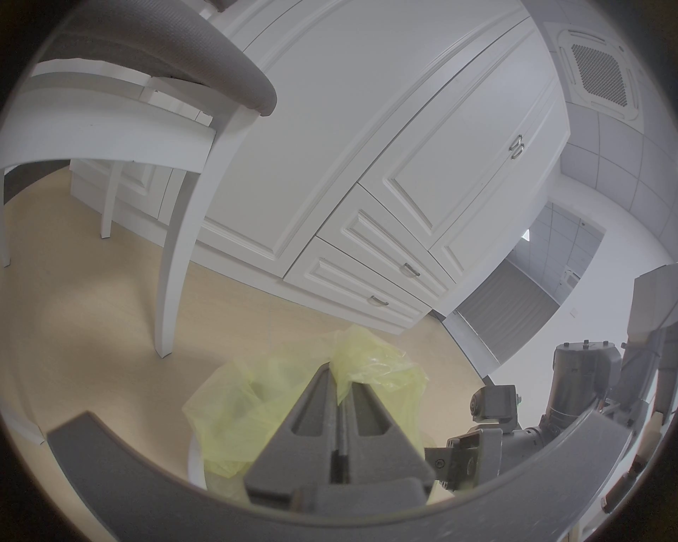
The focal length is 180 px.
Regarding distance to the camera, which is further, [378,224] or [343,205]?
[378,224]

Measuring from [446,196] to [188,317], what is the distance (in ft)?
2.666

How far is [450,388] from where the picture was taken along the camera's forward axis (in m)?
0.942

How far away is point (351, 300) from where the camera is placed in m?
0.711

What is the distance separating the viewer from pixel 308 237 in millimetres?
505

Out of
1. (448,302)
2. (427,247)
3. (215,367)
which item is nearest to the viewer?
(215,367)

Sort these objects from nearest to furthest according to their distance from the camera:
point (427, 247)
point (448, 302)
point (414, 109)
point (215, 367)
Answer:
1. point (215, 367)
2. point (414, 109)
3. point (427, 247)
4. point (448, 302)

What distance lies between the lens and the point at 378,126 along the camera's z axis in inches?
14.42

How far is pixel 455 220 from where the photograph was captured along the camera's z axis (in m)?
0.607

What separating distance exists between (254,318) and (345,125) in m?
0.546

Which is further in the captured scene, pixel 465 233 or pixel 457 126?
pixel 465 233

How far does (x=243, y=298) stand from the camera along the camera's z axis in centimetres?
50.3

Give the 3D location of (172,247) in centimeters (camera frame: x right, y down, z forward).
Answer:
(-17.7, -2.6, 15.1)

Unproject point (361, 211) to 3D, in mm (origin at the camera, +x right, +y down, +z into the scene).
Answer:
(61, -168, 496)

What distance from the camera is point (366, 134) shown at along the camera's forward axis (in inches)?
14.67

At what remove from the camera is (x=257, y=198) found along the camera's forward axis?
1.323 ft

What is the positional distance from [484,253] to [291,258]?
929 millimetres

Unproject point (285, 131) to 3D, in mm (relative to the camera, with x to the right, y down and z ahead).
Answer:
(-117, -306, 331)

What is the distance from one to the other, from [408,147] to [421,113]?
0.102 metres

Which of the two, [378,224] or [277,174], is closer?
[277,174]

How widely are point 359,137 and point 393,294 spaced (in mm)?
596

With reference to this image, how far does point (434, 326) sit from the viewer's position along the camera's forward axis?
187.6 cm

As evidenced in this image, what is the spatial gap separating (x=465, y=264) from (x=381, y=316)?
1.617 feet
